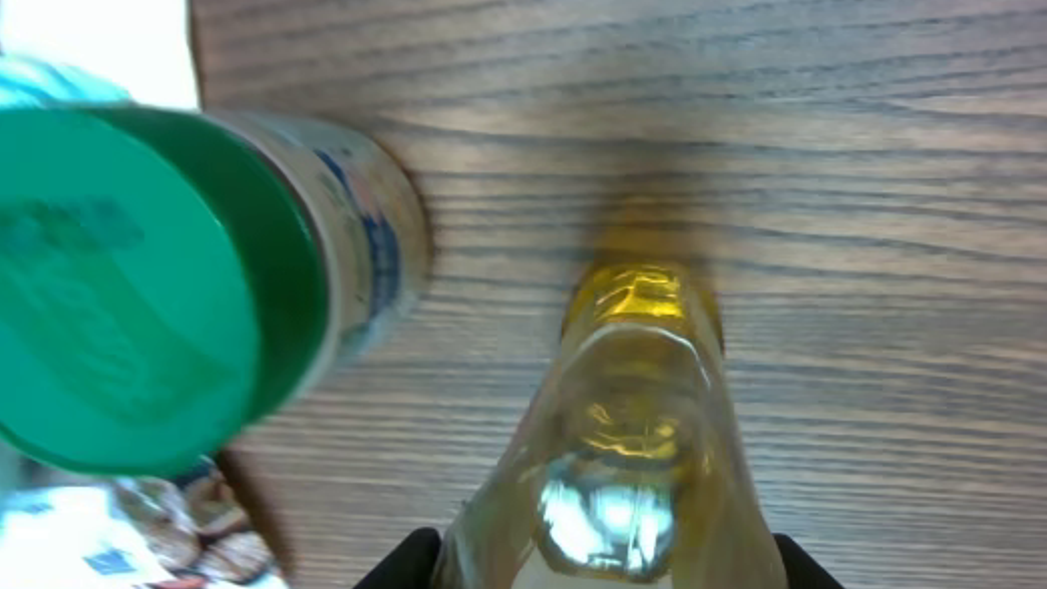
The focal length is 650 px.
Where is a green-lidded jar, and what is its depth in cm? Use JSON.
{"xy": [209, 243], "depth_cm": 10.5}
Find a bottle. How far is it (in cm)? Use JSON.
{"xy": [610, 583], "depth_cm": 7.3}
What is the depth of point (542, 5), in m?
0.168
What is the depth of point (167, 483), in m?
0.191
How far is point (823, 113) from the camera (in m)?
0.170
